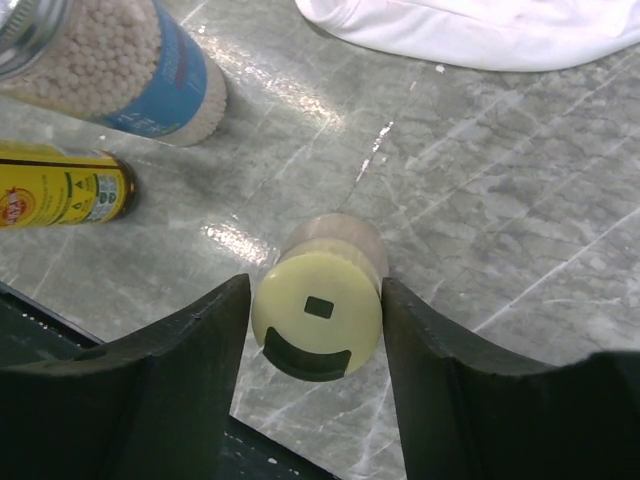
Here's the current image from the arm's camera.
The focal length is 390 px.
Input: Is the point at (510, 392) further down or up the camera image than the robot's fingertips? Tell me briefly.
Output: In the camera image, the point at (510, 392) appears further down.
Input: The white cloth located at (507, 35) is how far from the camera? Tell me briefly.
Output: The white cloth located at (507, 35) sits about 21.6 cm away.
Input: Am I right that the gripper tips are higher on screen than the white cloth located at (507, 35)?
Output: No.
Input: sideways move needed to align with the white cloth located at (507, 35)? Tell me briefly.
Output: Looks like 10.4 cm right.
